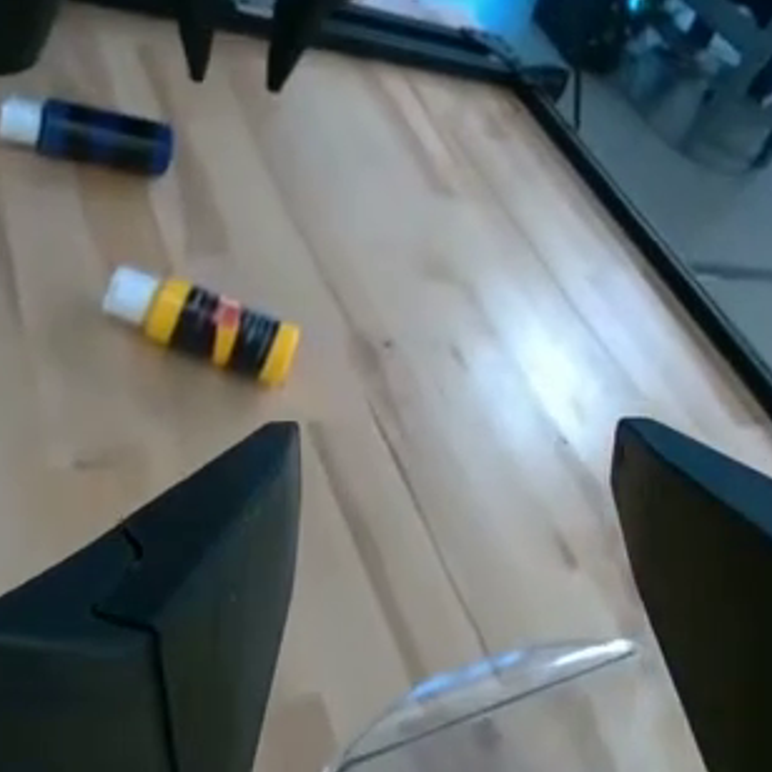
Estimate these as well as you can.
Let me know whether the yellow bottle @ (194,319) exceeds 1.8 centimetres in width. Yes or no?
Yes.

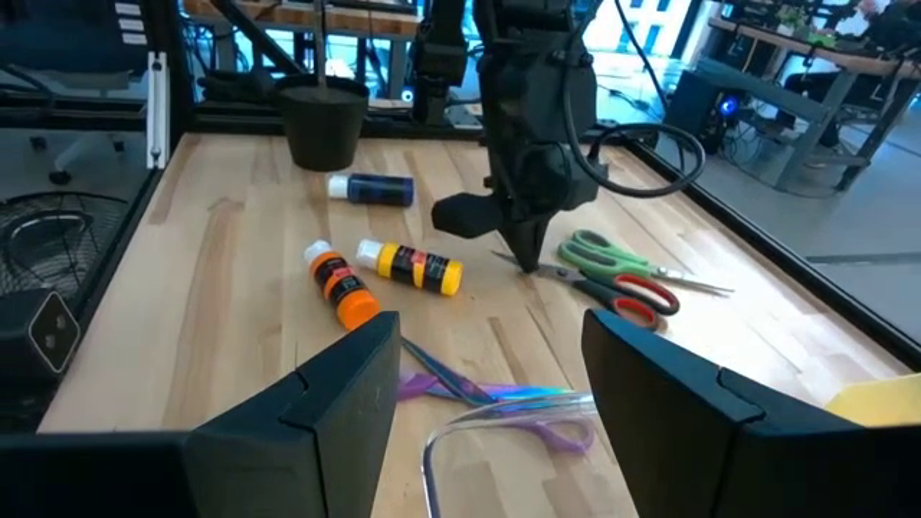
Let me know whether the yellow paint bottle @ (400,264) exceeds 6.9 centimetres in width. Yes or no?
No.

